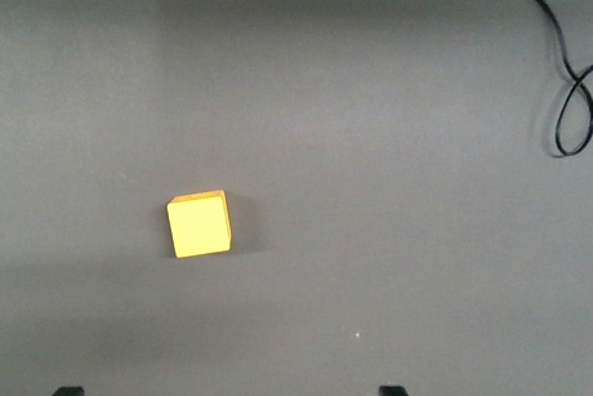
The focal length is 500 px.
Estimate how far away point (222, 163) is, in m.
0.487
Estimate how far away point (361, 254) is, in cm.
50.9
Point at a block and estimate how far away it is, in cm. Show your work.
Position in the image: (197, 216)
Opposite edges: (170, 228), (229, 219)
Size in the image = sqrt((229 - 170)^2 + (228 - 219)^2) = 60 px
Real size: about 5.3 cm
Distance from the camera = focal length * real size / size in the image = 500 * 5.3 / 60 = 44.2 cm
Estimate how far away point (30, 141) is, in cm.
47.8
